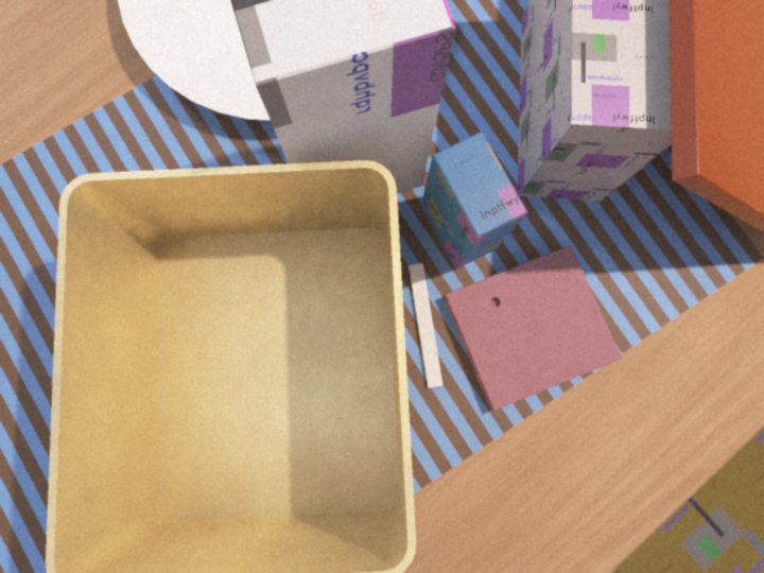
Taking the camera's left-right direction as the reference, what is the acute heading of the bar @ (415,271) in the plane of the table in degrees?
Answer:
Around 82°.
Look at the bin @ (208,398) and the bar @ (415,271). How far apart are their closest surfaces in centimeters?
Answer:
Around 0.9 cm.
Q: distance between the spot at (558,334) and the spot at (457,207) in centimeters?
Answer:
Around 10.7 cm.
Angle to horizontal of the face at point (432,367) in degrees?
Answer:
Around 1°.
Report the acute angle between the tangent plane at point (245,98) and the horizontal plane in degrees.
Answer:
Around 30°.
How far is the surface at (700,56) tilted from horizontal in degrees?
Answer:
Around 39°.
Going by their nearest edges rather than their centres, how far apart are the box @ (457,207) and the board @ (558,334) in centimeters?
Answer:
Around 1.2 cm.
